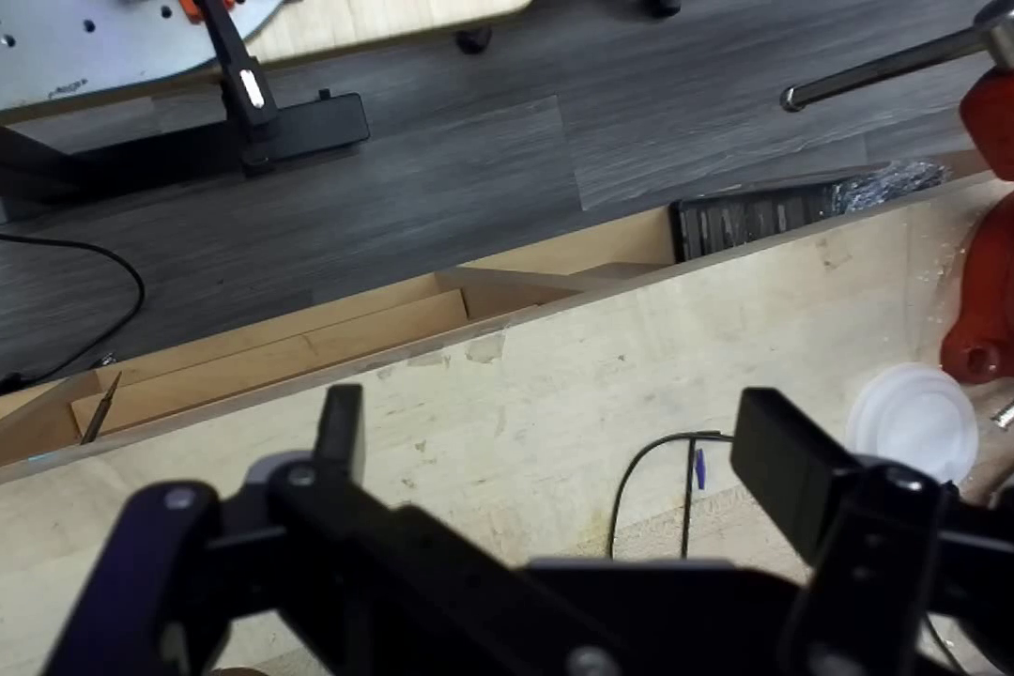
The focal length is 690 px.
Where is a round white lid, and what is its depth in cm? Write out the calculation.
Pixel: (913, 425)
Opposite edges: (857, 397), (977, 438)
Size in pixels = √((977 - 857)² + (438 - 397)²) = 127 px
Real size ≈ 8.5 cm
Distance from the camera = focal length × real size / size in pixels = 690 × 8.5 / 127 = 46.2 cm
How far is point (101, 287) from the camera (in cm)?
119.3
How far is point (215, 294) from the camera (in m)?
1.23
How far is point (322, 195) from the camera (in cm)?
125.1
